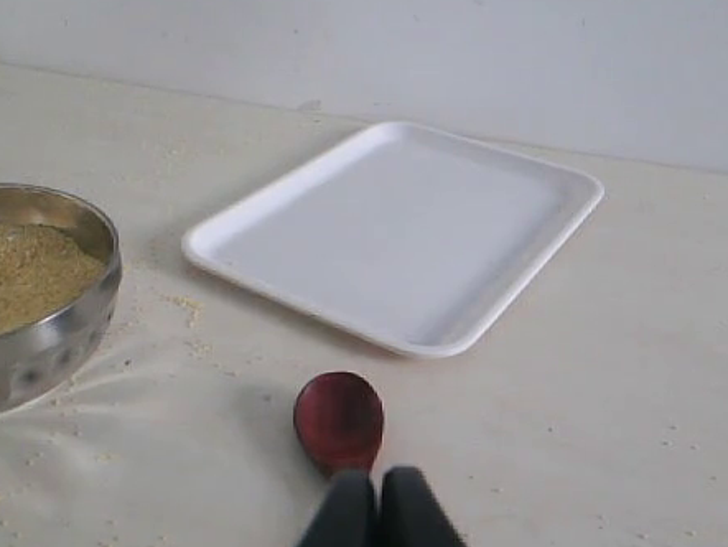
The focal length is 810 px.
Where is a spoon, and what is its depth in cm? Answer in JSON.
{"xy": [338, 417], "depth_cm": 37.5}
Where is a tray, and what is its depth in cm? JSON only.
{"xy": [404, 238], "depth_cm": 53.2}
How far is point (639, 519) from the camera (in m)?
0.352
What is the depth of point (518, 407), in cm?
40.6
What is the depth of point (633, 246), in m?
0.545
